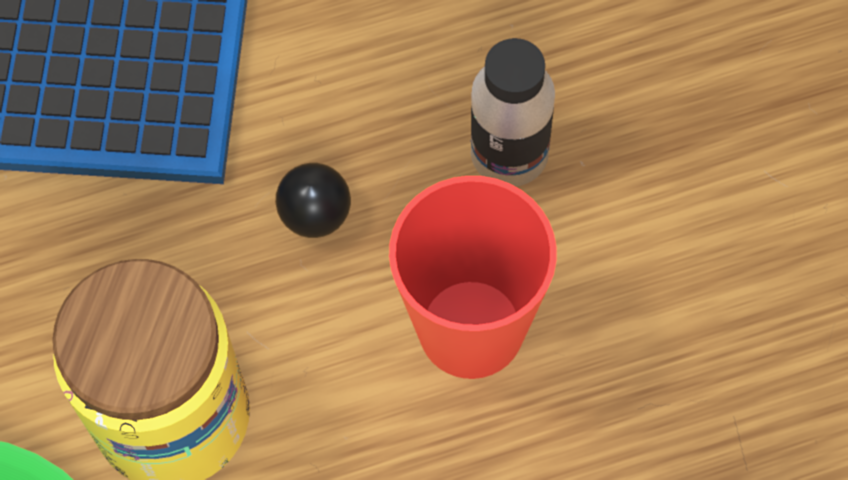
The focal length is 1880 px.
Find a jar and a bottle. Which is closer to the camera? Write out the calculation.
Jar: pixel (151, 371), depth: about 84.1 cm
Bottle: pixel (512, 113), depth: about 93.8 cm
Compare the depths: 84.1 < 93.8
Closer to the camera: jar
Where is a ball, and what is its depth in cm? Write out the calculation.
Pixel: (313, 200)
Opposite edges: (275, 200), (350, 200)
Size in the image = 350 - 275 = 75 px
Actual size: about 3.9 cm
Depth = focal length * actual size / size in the image = 1880 * 3.9 / 75 = 97.8 cm
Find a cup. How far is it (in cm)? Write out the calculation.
Pixel: (472, 271)
Opposite edges: (404, 303), (554, 241)
Size in the image = sqrt((554 - 404)^2 + (303 - 241)^2) = 162 px
Actual size: about 7.7 cm
Depth = focal length * actual size / size in the image = 1880 * 7.7 / 162 = 89.4 cm
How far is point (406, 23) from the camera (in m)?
1.050
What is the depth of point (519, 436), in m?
0.958
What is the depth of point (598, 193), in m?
1.009
